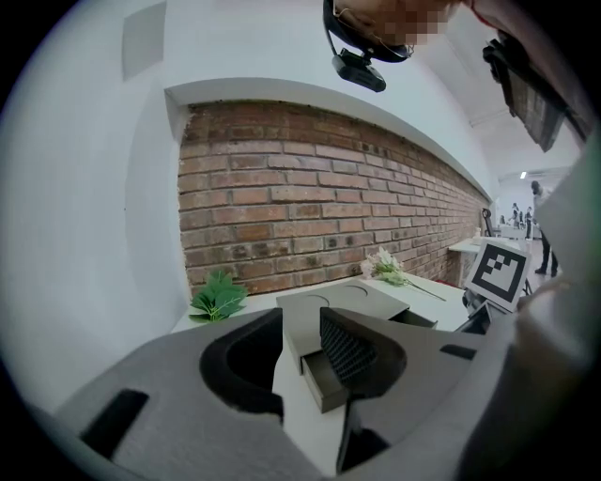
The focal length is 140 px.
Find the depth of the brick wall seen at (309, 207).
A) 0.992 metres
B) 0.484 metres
B)

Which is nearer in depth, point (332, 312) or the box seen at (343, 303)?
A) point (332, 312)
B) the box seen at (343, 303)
A)

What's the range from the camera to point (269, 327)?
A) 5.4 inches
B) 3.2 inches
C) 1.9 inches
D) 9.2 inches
B)

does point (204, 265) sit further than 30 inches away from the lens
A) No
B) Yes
A)

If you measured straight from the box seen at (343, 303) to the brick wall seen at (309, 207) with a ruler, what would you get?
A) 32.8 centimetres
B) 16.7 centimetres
A)

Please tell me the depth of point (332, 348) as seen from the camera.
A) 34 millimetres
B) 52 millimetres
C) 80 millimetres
C)

